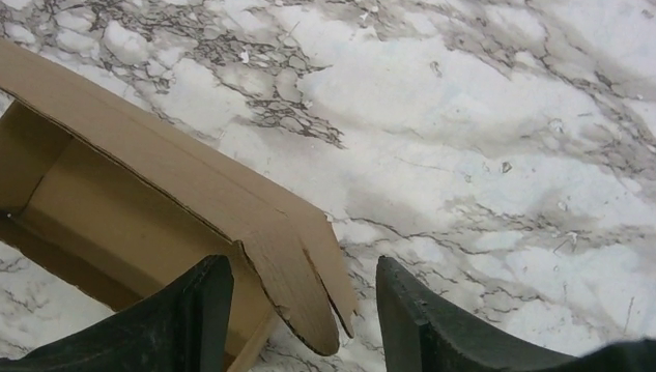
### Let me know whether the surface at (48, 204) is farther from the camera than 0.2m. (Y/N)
Y

